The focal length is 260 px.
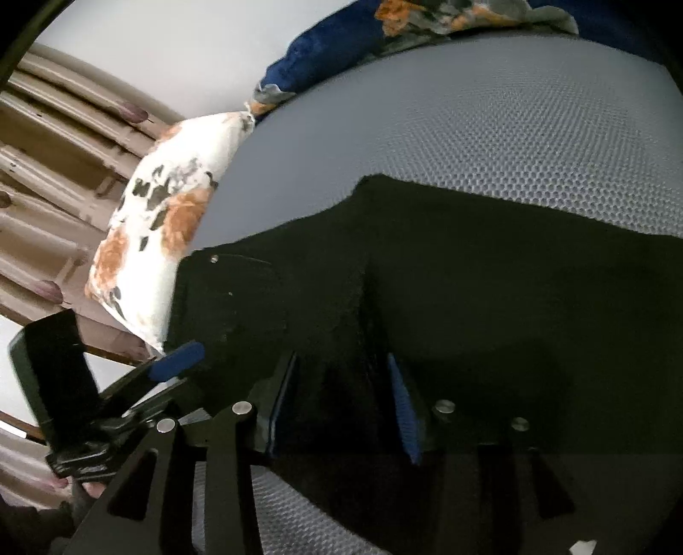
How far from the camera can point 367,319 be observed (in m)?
0.157

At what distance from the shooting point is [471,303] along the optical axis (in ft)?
0.410

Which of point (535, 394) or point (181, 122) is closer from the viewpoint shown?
point (535, 394)

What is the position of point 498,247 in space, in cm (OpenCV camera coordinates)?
(8.4, -2.3, 12.2)

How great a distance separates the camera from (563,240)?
0.101 metres

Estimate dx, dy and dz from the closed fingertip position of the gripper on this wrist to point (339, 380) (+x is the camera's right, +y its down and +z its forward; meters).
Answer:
(-0.002, 0.018, 0.025)

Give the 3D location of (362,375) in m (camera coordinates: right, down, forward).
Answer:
(0.013, 0.049, 0.147)

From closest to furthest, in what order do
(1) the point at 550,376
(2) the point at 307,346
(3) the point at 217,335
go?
(1) the point at 550,376, (2) the point at 307,346, (3) the point at 217,335

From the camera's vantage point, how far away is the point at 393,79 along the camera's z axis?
9.93 inches

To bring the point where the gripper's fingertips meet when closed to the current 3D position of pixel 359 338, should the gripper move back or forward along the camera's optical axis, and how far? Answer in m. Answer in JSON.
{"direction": "forward", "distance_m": 0.028}

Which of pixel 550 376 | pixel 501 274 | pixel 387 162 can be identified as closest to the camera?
pixel 550 376

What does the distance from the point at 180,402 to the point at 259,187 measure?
12.31 inches

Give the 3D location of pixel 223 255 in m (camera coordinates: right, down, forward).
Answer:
(-0.127, -0.037, 0.264)

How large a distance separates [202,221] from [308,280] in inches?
15.89

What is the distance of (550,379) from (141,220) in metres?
0.746

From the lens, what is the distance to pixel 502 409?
9.9 centimetres

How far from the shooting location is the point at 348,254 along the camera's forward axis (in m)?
0.179

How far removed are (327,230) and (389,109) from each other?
0.167 meters

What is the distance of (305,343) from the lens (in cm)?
18.2

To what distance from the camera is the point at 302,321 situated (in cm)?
19.1

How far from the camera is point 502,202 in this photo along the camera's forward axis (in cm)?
12.9

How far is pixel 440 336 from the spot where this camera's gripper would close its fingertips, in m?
0.053

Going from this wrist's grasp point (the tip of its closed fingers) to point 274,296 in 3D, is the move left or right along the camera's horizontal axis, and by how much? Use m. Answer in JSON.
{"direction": "left", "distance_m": 0.055}

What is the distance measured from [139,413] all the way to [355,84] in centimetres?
44.4

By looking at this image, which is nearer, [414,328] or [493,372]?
[493,372]

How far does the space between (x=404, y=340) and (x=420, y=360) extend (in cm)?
1.5

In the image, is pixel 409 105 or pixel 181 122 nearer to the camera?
pixel 409 105
